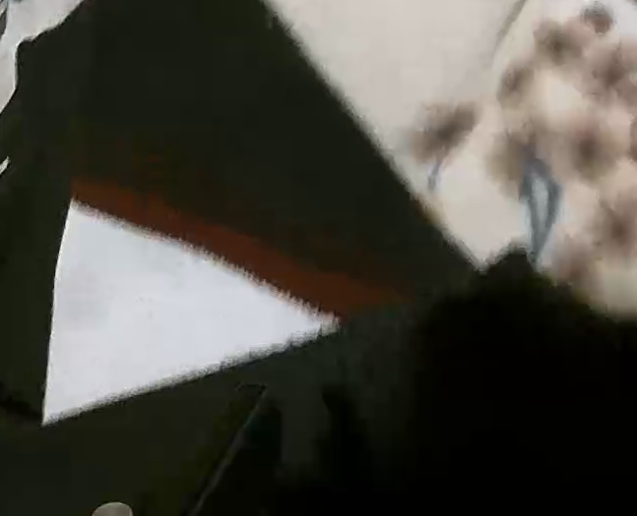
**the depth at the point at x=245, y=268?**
0.238 meters

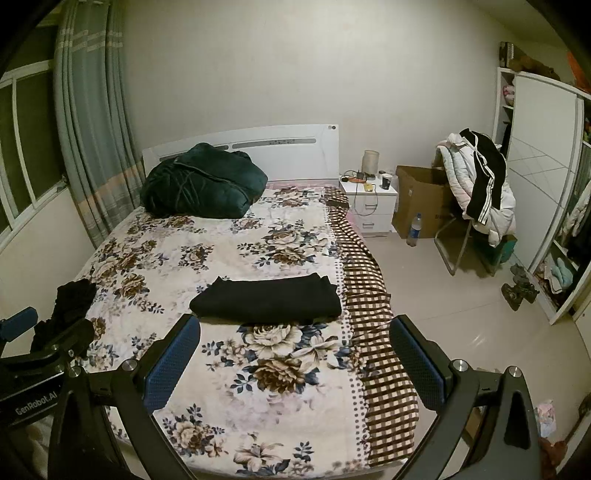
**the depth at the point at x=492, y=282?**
1.548 meters

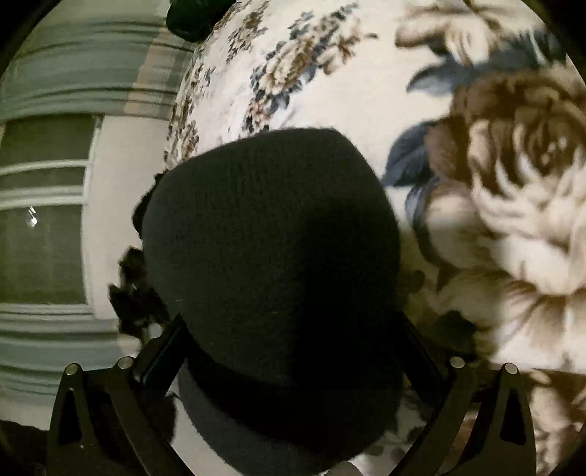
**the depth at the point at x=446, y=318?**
0.114 meters

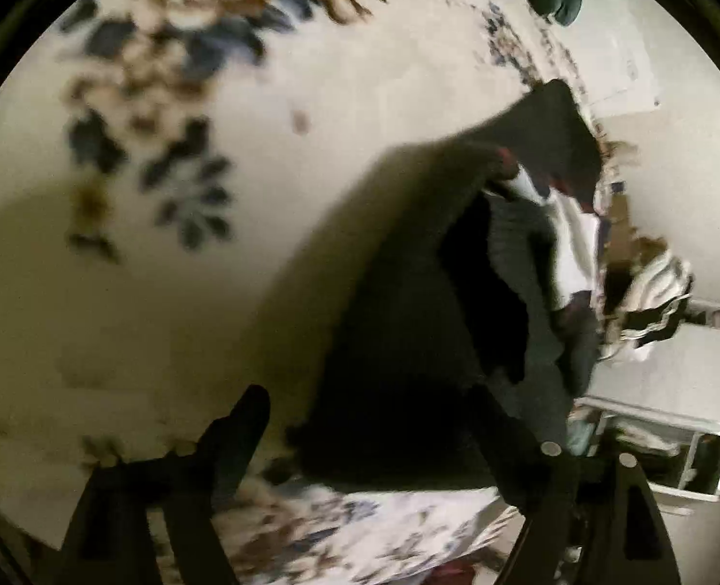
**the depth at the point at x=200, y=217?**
0.098 meters

